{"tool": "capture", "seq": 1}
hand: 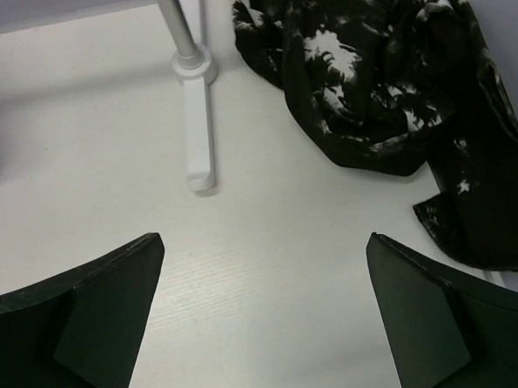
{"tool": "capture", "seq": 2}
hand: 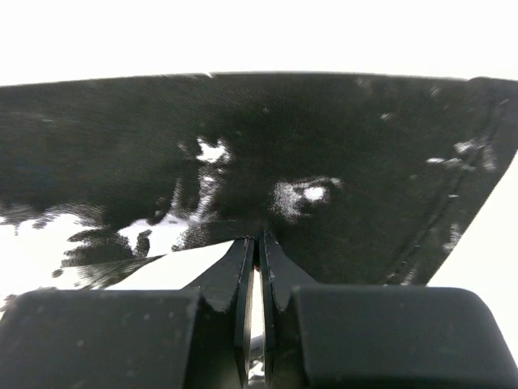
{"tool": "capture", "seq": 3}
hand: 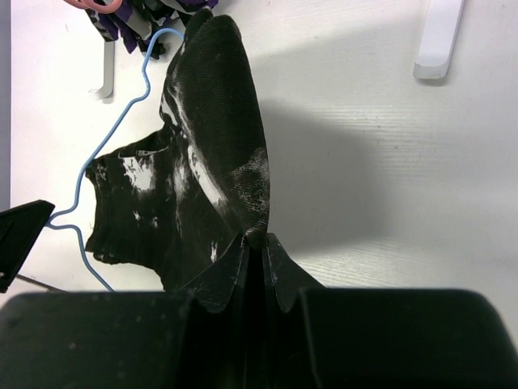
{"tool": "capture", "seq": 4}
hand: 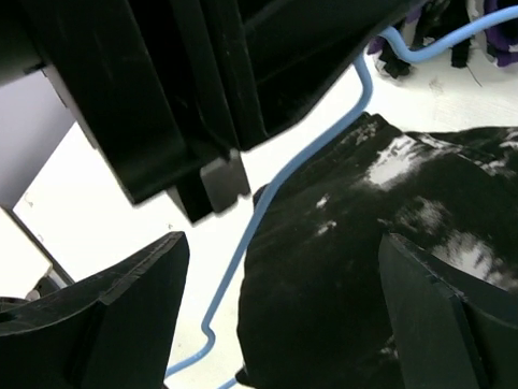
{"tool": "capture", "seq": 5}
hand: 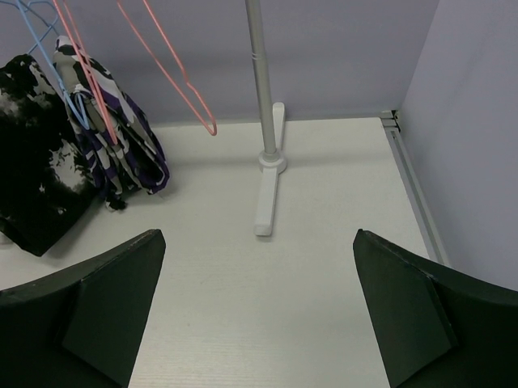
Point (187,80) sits 28.4 inches from the camera.
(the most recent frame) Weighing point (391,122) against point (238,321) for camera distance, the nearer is point (238,321).
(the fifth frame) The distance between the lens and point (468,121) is 20.3 inches.
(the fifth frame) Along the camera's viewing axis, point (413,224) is 22.7 inches out.
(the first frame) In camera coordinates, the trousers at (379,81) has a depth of 16.8 inches.
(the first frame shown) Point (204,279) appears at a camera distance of 15.4 inches.
